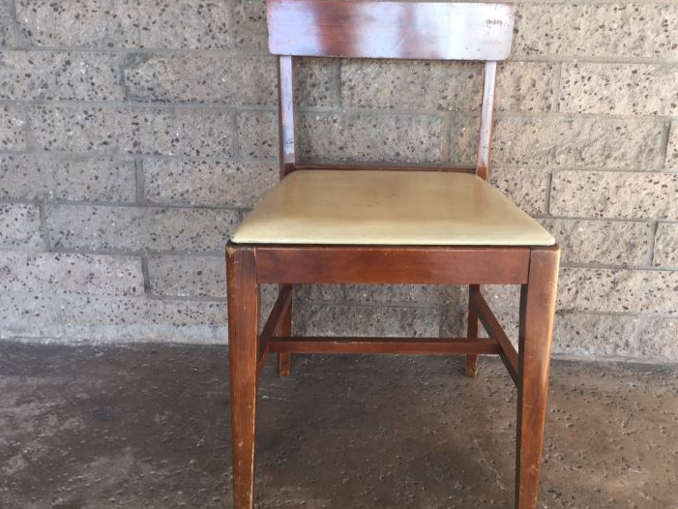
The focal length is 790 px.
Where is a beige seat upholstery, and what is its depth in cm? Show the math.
Location: (389, 210)
Edge pixels: (255, 210), (551, 236)
Size in pixels = √((551 − 255)² + (236 − 210)²) = 297 px
True size ≈ 42.3 cm
Depth = focal length × true size / size in pixels = 790 × 42.3 / 297 = 112.5 cm
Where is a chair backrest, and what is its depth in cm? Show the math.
Location: (386, 44)
Edge pixels: (270, 45), (510, 44)
Size in pixels = √((510 − 270)² + (45 − 44)²) = 240 px
True size ≈ 41.4 cm
Depth = focal length × true size / size in pixels = 790 × 41.4 / 240 = 136.3 cm
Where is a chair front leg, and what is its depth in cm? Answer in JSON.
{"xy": [532, 381], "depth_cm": 108.6}
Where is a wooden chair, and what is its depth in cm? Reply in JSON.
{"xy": [389, 229], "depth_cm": 105.9}
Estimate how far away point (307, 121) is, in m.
1.54
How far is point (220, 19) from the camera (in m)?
1.50
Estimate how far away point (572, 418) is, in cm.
143.6
